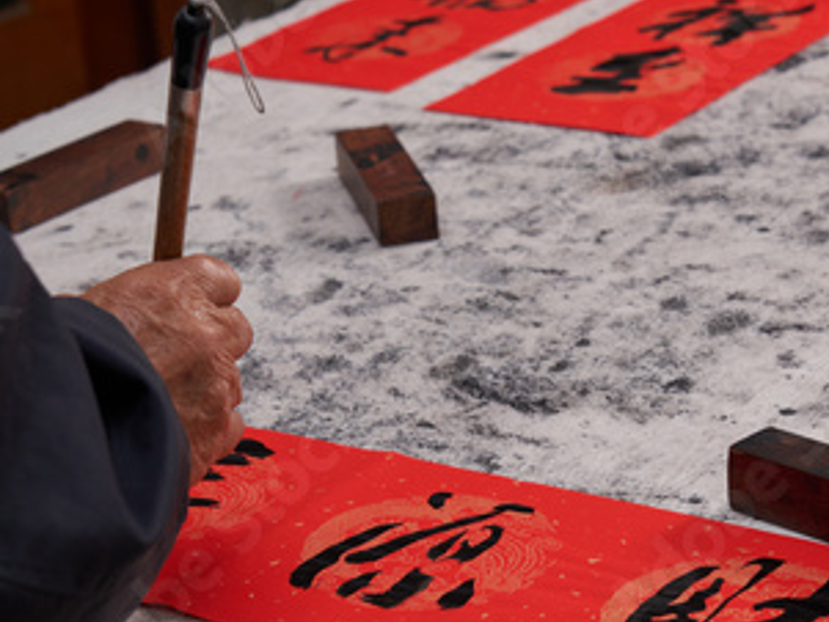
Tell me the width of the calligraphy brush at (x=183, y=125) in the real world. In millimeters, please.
About 16mm, judging by the image.
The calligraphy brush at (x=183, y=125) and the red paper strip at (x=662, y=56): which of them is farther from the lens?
Farther: the red paper strip
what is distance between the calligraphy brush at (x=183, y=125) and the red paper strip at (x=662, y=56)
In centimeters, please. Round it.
Around 79cm.
